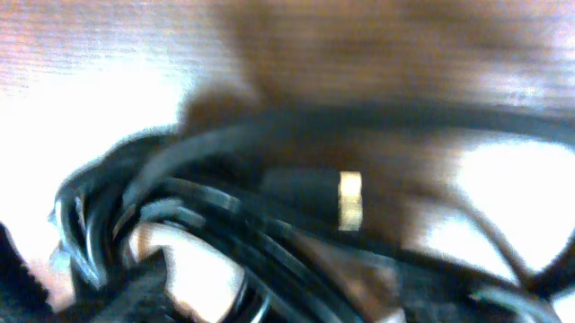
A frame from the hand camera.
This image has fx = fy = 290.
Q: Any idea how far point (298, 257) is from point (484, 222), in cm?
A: 5.5 cm
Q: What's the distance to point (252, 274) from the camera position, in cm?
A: 9.5 cm
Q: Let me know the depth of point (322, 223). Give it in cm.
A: 8.9 cm
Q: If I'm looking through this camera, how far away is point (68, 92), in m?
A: 0.104 m
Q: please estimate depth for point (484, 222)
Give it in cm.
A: 8.0 cm
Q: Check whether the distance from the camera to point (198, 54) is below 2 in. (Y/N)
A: N
